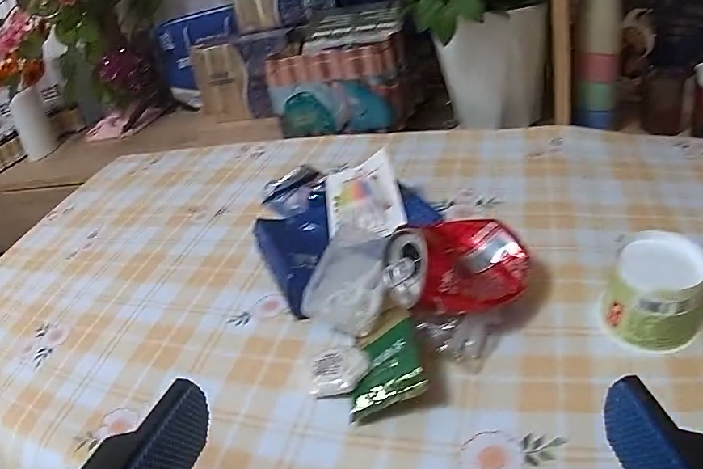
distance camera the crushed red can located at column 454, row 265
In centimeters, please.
The camera is 32.3 cm from the crushed red can located at column 454, row 265.
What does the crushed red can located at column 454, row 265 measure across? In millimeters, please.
I'd put it at 107 mm.
